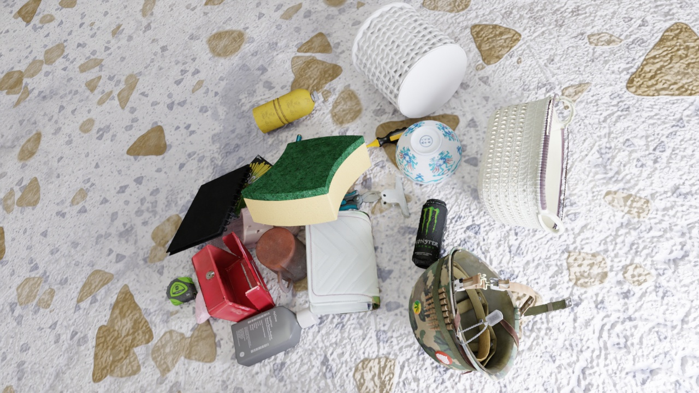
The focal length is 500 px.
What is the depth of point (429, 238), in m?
0.97
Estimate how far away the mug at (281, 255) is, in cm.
105.0
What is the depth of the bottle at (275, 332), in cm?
101.9
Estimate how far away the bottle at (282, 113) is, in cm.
126.3
